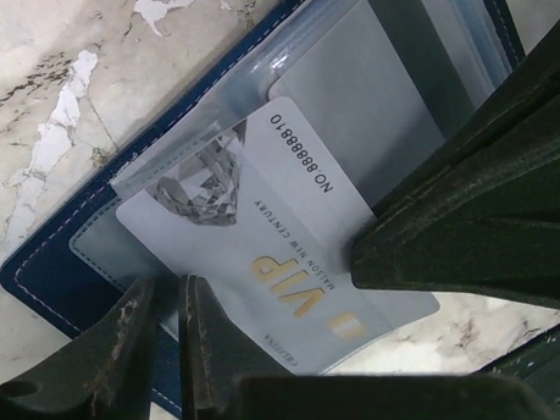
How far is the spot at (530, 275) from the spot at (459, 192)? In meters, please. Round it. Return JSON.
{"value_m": 0.03}
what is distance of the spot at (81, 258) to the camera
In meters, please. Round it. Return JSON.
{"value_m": 0.14}
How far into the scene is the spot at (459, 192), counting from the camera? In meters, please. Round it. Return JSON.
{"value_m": 0.12}
